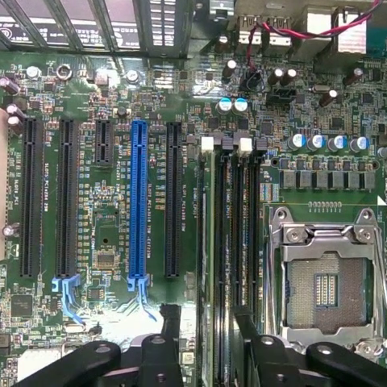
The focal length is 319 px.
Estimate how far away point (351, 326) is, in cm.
19.7
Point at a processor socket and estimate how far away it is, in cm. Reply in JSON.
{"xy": [325, 278], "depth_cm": 19.8}
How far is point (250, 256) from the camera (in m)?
0.196
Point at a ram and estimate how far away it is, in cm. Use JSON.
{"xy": [208, 242], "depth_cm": 19.3}
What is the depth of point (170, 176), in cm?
19.2
